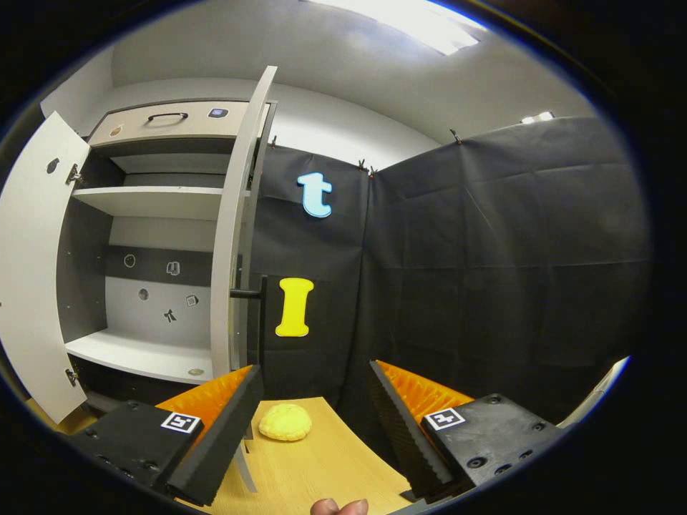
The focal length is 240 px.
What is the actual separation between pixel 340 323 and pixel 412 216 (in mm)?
705

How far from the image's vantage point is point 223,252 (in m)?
0.165

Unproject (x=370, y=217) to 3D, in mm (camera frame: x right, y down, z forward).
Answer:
(153, -249, 1254)

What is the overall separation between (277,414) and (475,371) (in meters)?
0.696

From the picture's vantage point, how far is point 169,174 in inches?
21.92

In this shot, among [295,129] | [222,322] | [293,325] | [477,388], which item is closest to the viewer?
[222,322]

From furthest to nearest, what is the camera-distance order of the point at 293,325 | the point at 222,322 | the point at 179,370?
the point at 293,325, the point at 179,370, the point at 222,322

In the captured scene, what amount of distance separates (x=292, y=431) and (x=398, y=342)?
627 millimetres

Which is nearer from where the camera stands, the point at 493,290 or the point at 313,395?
the point at 493,290

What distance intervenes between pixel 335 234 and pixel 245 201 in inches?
30.74

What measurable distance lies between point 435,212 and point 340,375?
3.522 ft

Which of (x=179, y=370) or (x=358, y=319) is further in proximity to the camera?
(x=358, y=319)

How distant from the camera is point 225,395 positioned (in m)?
0.089

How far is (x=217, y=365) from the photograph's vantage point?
152 mm

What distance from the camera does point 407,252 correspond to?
101.8cm

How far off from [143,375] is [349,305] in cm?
100.8

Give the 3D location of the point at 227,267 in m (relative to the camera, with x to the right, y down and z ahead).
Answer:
(-0.092, 0.008, 0.165)

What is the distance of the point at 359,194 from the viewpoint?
1.268m

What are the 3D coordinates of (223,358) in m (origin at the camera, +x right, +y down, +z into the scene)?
(-0.097, 0.097, 0.155)

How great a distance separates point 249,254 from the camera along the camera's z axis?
0.399 metres

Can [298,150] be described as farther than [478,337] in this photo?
Yes

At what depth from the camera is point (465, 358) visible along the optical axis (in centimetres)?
67.4

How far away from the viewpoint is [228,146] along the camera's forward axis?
455mm
